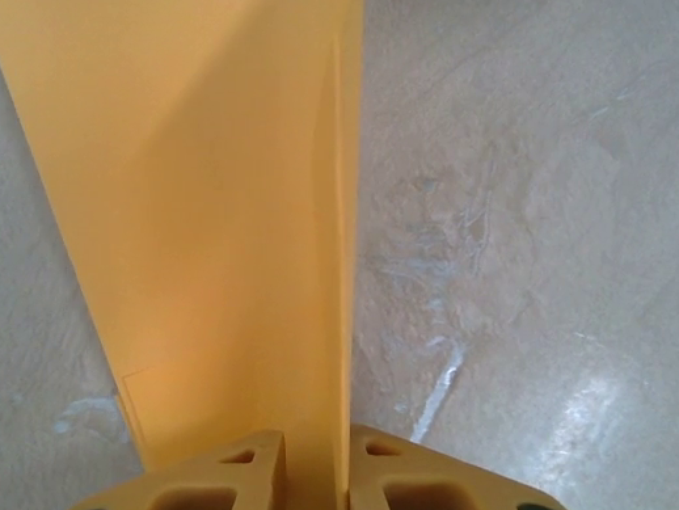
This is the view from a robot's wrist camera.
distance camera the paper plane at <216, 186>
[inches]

4.2

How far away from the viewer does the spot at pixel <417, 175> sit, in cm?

11.8

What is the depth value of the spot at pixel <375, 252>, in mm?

111

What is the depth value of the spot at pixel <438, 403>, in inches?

4.1

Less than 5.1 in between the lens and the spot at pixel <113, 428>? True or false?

True.

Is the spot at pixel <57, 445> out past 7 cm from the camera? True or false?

True.

